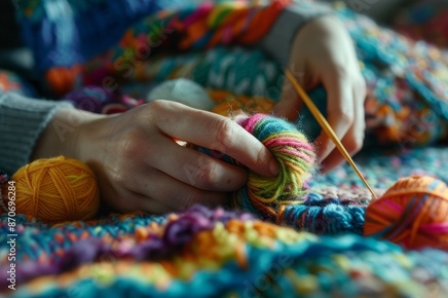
**Question:** To grasp the multicolored yarn ball located at (288, 165), what opening width is needed? Answer in inches.
**Answer:** 2.7

**Question:** What width must the gripper clear to close on the wooden knitting needle? Answer in inches.
**Answer:** 0.2

**Question:** What's the depth to the multicolored yarn ball located at (288, 165)? Answer in inches.
**Answer:** 22.6

**Question:** How far away from the viewer does the orange yarn ball located at (419, 216) sit? Answer in inches.
**Answer:** 20.7

